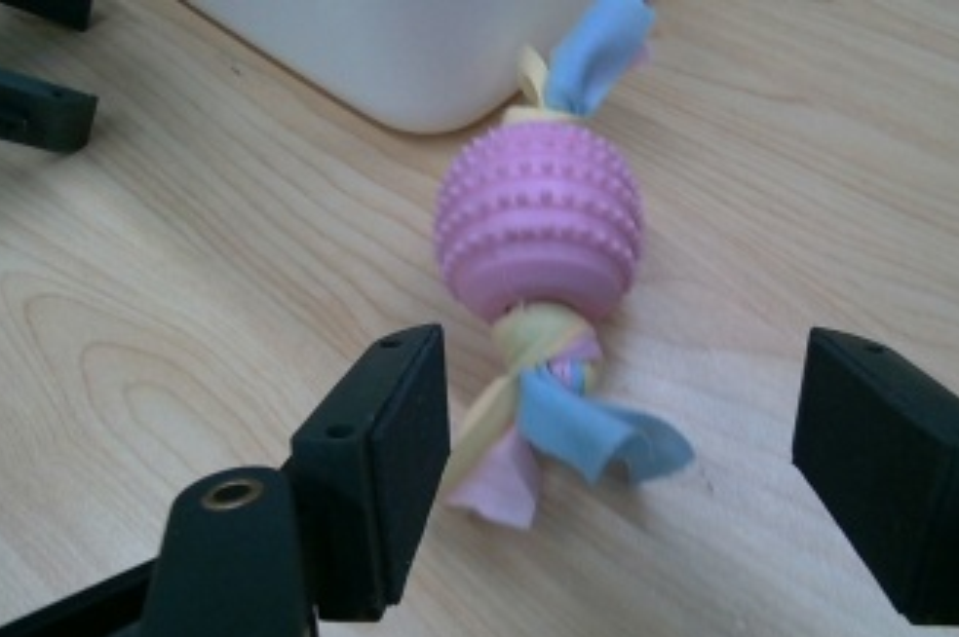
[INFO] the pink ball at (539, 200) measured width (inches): 2.0
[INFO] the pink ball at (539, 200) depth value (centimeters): 14.7
